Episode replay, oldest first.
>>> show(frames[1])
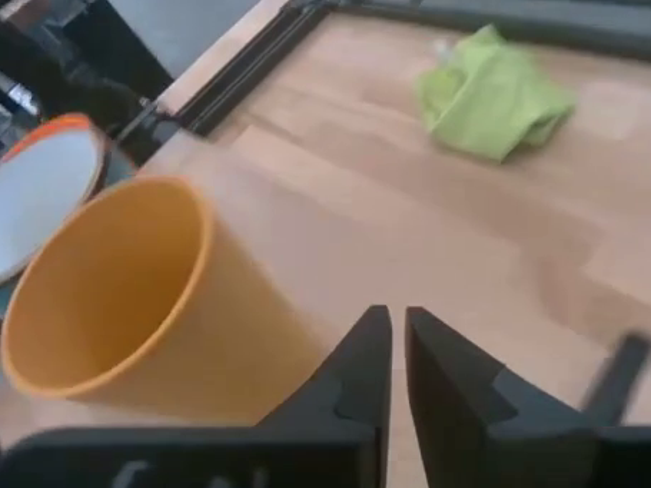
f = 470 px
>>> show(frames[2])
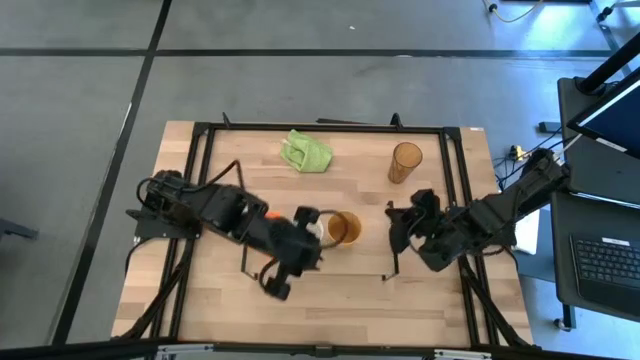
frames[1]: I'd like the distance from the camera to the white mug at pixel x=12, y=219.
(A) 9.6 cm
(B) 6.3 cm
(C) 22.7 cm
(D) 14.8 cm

C

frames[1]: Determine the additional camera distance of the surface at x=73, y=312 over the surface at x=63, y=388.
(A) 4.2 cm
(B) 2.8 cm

A

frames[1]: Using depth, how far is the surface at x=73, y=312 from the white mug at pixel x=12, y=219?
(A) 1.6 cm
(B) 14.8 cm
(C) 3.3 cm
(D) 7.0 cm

D

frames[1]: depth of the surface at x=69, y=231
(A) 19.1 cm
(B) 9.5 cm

A

